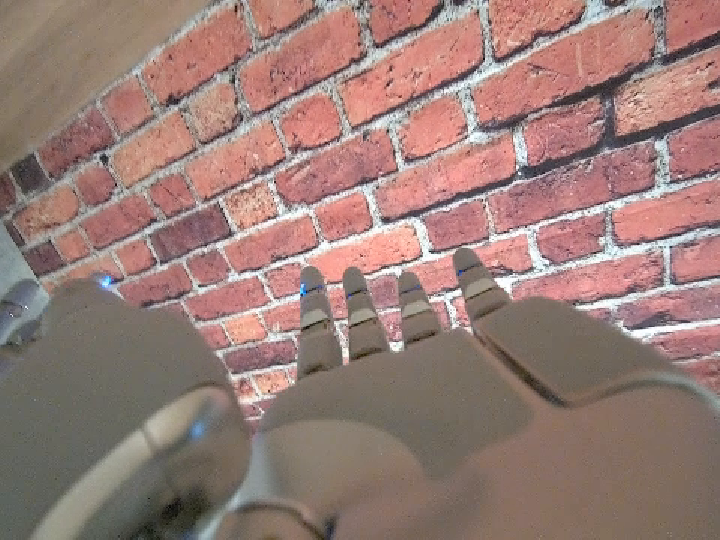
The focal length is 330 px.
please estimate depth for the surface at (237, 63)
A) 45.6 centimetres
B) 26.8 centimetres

A

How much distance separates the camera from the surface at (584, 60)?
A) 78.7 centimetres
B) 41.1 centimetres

B

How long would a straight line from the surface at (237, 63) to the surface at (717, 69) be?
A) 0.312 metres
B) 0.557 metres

B

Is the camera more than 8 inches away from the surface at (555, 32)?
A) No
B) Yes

B

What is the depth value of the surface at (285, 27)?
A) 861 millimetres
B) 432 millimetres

B

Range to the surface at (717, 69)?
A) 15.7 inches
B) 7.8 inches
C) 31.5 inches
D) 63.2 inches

A

